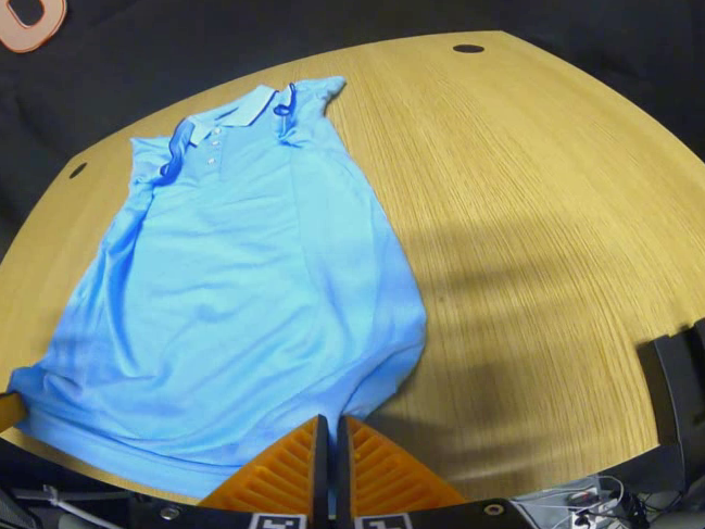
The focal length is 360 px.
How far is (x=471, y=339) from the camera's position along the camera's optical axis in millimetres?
180

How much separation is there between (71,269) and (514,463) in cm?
46.3

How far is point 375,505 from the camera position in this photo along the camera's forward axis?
0.08 metres

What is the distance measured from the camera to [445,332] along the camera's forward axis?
0.19m

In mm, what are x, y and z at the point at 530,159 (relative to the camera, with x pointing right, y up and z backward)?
(152, 101, -255)

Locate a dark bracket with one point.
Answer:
(690, 382)

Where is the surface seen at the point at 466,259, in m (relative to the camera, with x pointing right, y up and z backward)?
(0.072, 0.004, -0.212)

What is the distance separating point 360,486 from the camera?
88 mm

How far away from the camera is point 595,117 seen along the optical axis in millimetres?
275

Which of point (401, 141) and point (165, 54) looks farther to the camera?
point (165, 54)

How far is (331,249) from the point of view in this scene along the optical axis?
234 millimetres

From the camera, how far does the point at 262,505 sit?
7.5cm

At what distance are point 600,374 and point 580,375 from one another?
0.01m

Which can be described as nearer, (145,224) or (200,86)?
(145,224)

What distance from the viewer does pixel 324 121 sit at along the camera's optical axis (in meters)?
0.35

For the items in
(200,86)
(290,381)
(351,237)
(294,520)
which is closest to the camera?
(294,520)

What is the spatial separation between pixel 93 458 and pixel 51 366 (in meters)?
0.12

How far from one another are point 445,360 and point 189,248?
0.22 m
